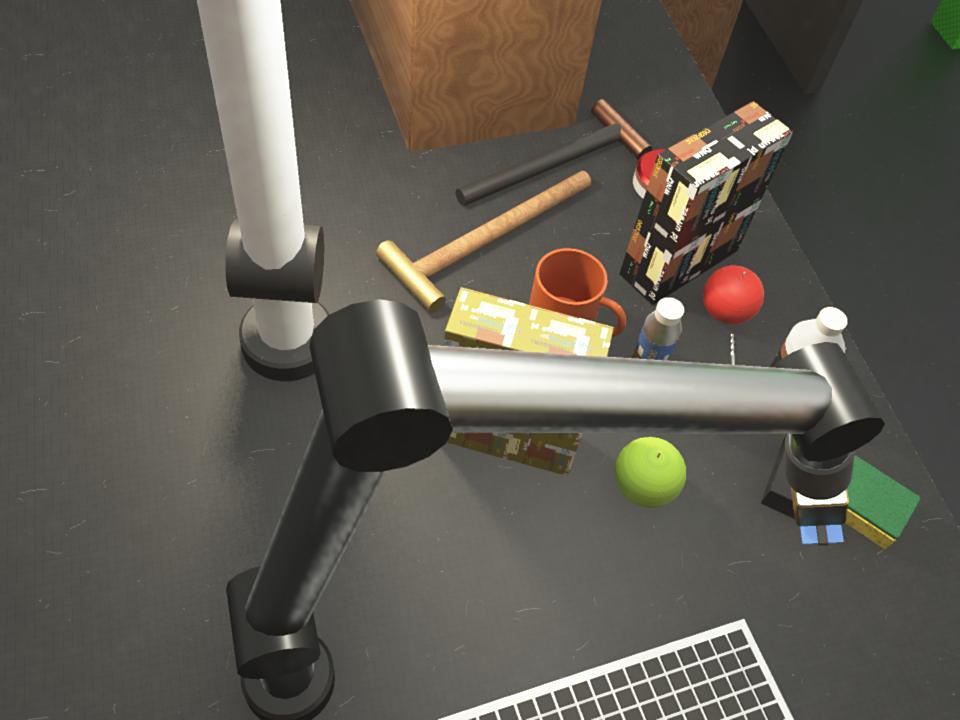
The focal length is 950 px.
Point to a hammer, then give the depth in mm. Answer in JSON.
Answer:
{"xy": [560, 155], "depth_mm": 1322}

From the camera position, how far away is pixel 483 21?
3.905 feet

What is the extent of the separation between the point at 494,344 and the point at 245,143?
287 mm

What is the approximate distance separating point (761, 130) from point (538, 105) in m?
0.351

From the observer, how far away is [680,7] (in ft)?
8.371

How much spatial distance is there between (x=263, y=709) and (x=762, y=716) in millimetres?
472

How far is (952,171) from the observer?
2.783 meters

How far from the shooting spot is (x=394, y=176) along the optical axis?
1305 millimetres

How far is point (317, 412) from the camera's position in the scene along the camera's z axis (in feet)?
3.561

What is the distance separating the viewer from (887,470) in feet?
3.628

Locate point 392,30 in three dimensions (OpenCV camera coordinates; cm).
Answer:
(-11.7, -44.0, 127.3)

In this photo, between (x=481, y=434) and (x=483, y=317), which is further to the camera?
(x=481, y=434)

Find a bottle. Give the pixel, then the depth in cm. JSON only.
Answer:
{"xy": [660, 331], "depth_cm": 108.6}

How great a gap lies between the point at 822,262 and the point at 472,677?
1.934m

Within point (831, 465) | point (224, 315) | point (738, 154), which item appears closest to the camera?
point (831, 465)

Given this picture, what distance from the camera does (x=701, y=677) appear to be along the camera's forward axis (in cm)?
93.4

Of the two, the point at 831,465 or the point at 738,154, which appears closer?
the point at 831,465

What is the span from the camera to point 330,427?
1.643 feet

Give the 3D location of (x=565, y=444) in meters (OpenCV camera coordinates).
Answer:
(0.091, 0.090, 1.013)
